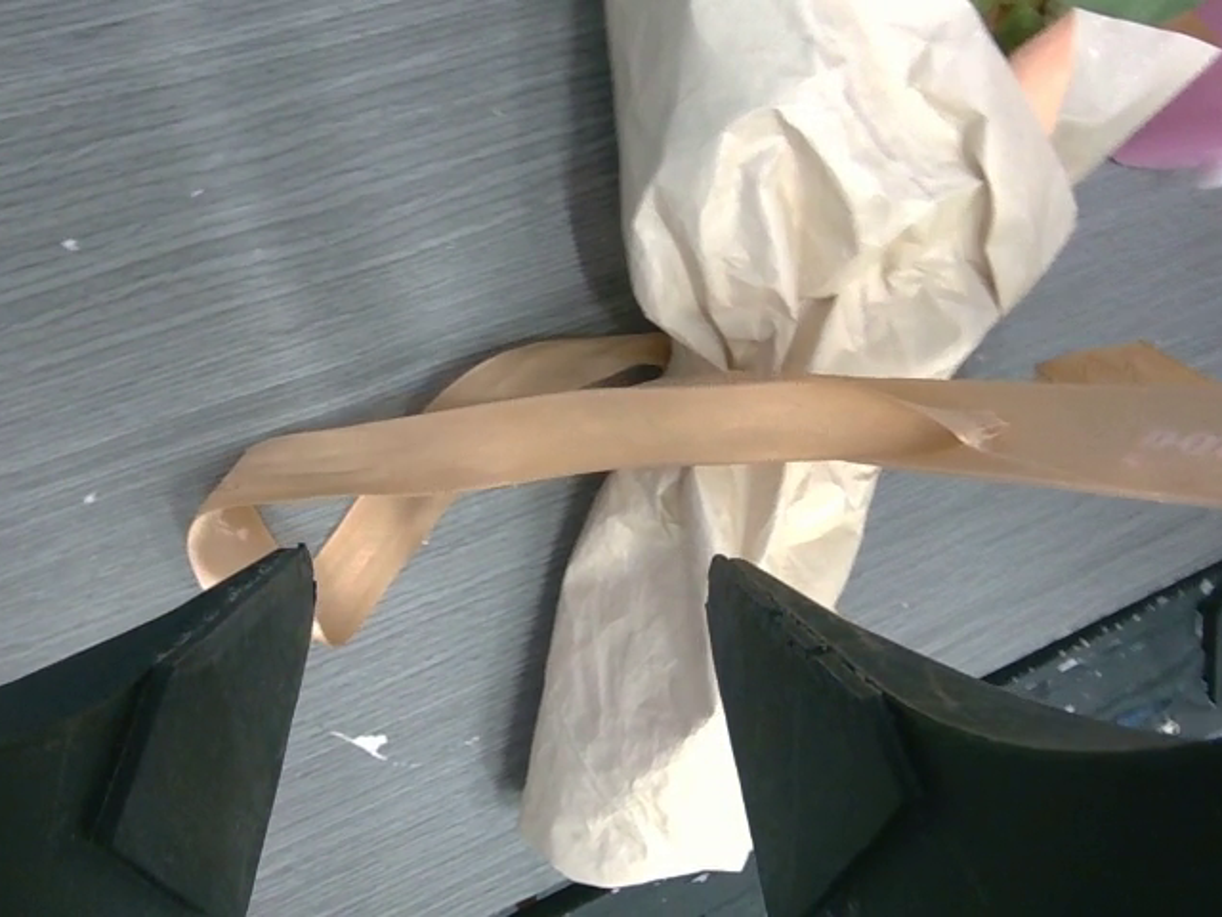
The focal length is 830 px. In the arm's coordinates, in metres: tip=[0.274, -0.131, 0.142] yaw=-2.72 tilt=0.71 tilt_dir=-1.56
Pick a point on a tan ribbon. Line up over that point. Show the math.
Tan ribbon: at (1221, 447)
Going straight down, the gripper lands at: (392, 442)
Offset right in the picture ~ 0.146 m
Offset up in the picture ~ 0.017 m
Picture right, in the arm's axes = (cos(yaw), sin(yaw)) = (cos(-2.72), sin(-2.72)) = (-0.912, -0.409)
Picture up, in the arm's axes = (-sin(yaw), cos(yaw)) = (0.409, -0.912)
Move = offset right * picture right + offset up * picture up = 0.146 * (-0.912, -0.409) + 0.017 * (0.409, -0.912) = (-0.126, -0.075) m
Target = tip + move = (0.274, -0.131) + (-0.126, -0.075) = (0.148, -0.206) m
Length of the move = sqrt((-0.126)**2 + (-0.075)**2) = 0.147 m
Already lined up (within 0.02 m)? 0.147 >= 0.02, so no
